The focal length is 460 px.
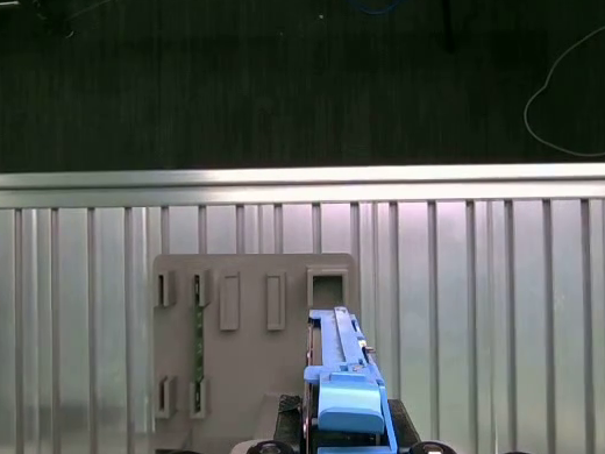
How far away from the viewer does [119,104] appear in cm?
133.8

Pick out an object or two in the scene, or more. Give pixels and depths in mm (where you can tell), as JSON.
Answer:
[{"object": "fixture", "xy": [256, 334], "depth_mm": 468}, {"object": "disk", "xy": [342, 357]}]

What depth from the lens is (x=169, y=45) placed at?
133.2 centimetres

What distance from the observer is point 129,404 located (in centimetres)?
48.5

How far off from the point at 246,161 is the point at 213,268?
884 mm

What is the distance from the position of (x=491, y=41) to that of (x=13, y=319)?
1.32 meters

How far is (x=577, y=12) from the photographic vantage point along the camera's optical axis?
128.5cm

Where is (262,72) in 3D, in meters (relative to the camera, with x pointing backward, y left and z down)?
(-1.319, 0.115, -0.443)

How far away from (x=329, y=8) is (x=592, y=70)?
2.541ft

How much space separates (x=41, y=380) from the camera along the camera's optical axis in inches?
19.24

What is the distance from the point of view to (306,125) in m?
1.31

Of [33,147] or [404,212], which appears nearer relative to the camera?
[404,212]

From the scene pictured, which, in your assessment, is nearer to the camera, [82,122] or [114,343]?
[114,343]

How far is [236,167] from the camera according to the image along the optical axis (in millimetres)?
1324

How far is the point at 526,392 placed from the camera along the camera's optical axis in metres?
0.47

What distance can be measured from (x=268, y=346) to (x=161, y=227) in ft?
0.54

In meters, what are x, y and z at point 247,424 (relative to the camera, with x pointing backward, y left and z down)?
(-0.471, 0.056, 0.201)

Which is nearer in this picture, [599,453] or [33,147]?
[599,453]
